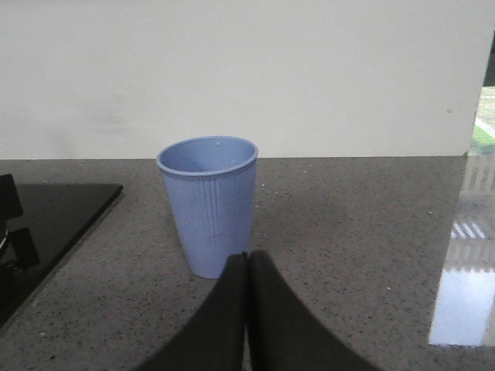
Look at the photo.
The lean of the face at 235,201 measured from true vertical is 8 degrees.
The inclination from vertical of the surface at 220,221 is 7 degrees.
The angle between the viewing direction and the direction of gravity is 63 degrees.
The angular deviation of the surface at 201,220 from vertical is 7 degrees.
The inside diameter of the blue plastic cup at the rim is 7.8 centimeters.
